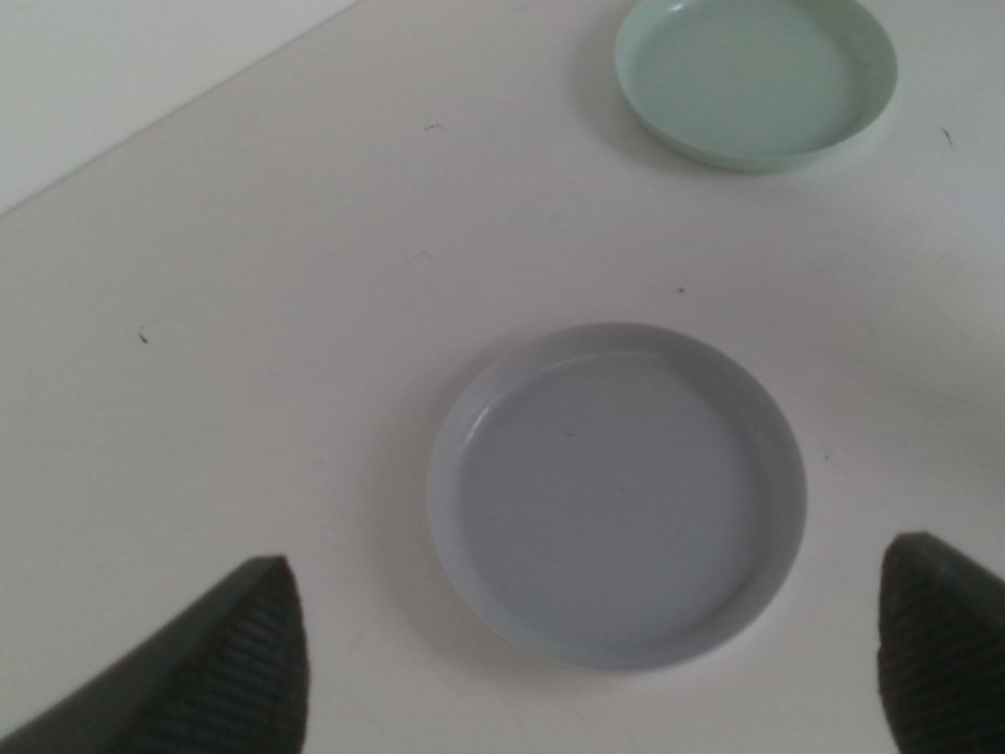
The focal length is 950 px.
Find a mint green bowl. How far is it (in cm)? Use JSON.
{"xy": [756, 76], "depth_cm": 68.6}
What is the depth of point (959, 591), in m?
0.099
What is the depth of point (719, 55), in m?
0.703
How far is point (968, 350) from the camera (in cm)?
54.2
